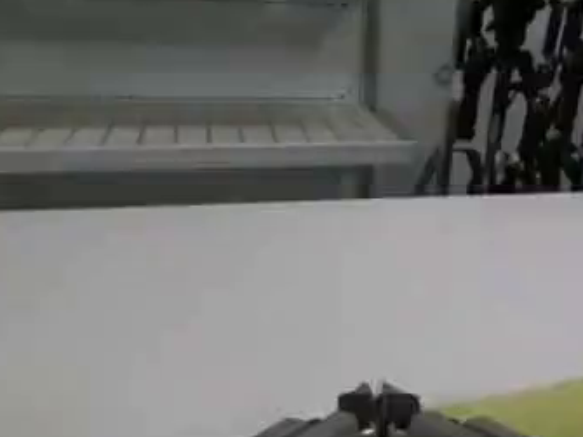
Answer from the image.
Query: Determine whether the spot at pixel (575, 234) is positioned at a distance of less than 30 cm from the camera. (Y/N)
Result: N.
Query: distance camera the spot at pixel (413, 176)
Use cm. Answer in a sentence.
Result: That's 104.6 cm.
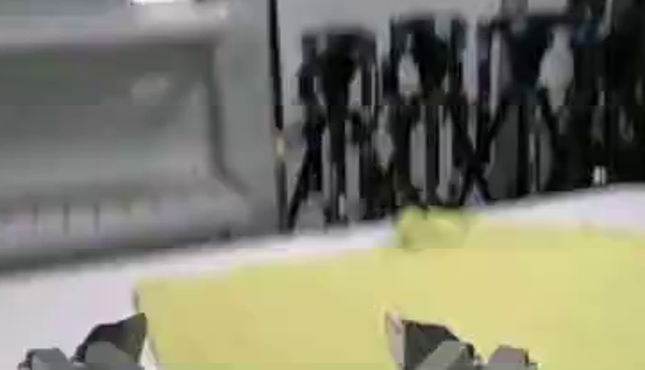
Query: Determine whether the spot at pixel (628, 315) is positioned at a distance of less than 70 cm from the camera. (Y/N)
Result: Y.
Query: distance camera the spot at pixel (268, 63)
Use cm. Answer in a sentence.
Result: That's 100.0 cm.
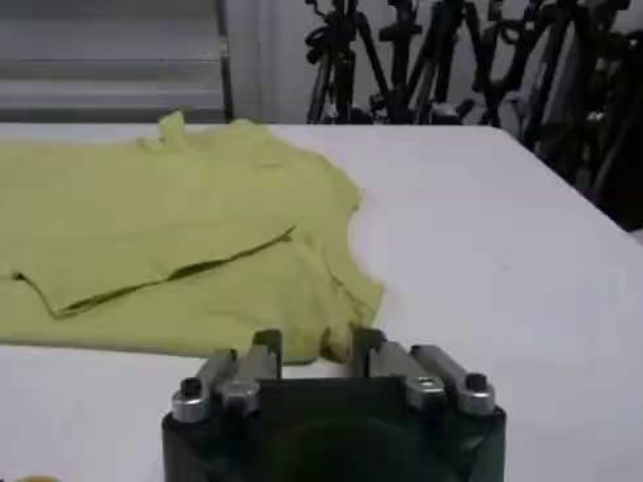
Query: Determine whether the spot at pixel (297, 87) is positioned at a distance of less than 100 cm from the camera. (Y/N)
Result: N.
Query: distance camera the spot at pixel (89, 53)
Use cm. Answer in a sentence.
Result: That's 125.7 cm.
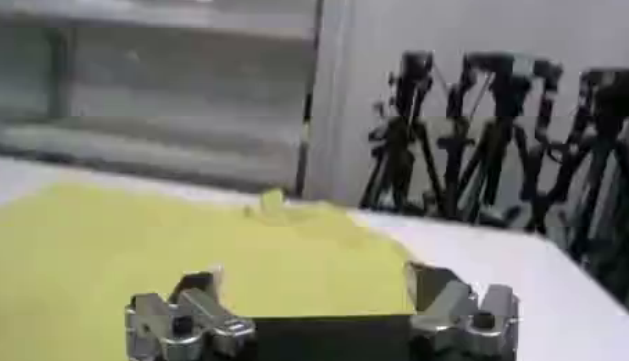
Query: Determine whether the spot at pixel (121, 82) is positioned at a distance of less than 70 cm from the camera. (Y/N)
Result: N.
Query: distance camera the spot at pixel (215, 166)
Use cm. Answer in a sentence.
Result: That's 115.8 cm.
